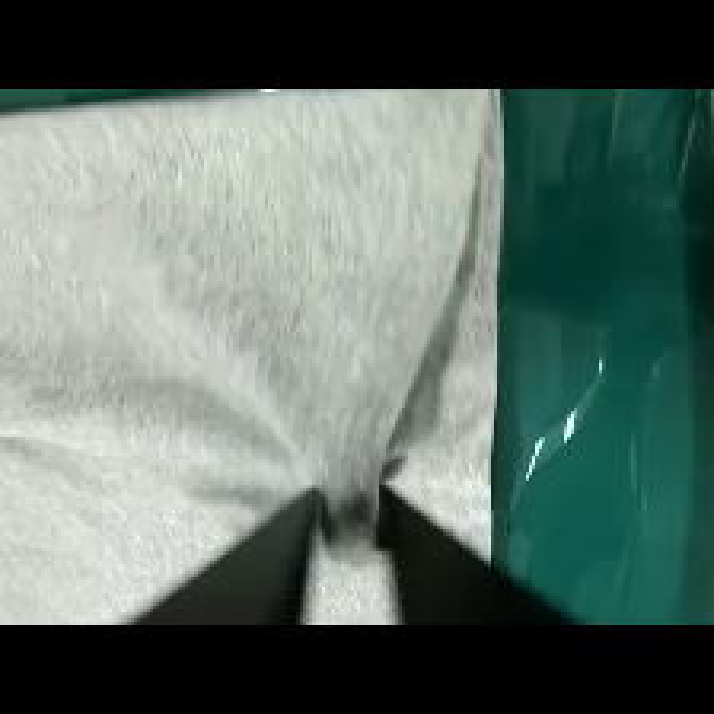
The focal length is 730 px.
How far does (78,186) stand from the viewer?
0.687ft

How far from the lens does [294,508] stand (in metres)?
0.15

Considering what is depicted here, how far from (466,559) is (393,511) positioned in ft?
0.11

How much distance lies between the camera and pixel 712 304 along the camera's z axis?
0.20 meters

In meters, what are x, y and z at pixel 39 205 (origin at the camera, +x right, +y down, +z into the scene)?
(-0.079, -0.056, 0.214)

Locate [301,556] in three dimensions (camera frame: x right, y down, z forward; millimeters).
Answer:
(-2, 29, 133)

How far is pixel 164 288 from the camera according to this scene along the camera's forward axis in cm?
21.5

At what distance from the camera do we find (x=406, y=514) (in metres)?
0.15

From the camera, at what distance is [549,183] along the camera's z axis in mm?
198

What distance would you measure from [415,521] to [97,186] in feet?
0.44

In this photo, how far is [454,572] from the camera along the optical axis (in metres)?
0.12

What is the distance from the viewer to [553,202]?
19.9 centimetres

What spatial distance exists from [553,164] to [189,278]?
0.10 meters

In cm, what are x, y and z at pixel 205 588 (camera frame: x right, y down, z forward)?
(-1.6, 3.0, 11.5)

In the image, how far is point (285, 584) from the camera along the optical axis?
0.12m
